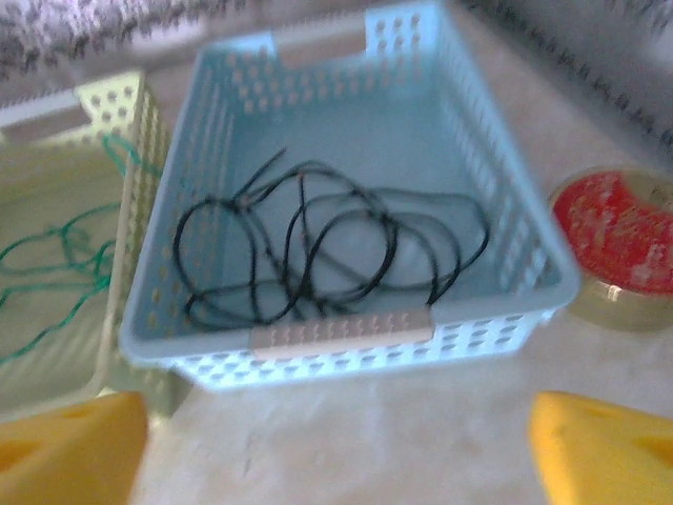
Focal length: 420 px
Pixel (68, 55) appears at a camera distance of 493 millimeters.
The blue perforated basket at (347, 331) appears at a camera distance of 174 millimeters.
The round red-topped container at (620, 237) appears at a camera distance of 230 millimeters.
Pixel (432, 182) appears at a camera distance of 324 millimeters.
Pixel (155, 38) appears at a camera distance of 503 millimeters.
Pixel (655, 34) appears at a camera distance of 346 millimeters.
